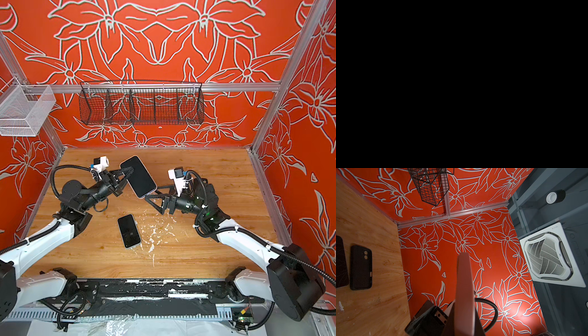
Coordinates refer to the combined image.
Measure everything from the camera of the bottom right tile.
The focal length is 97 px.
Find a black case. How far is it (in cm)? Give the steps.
Location: (361, 267)
Endpoints: (361, 245), (361, 289)
Size in pixels = 289 - 245 = 44 px
Real size ≈ 15.3 cm
Depth = focal length × real size / size in pixels = 97 × 15.3 / 44 = 33.7 cm
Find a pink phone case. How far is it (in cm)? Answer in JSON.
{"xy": [464, 288], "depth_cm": 6.8}
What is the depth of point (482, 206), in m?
0.839
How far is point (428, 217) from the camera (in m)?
0.789
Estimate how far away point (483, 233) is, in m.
0.824
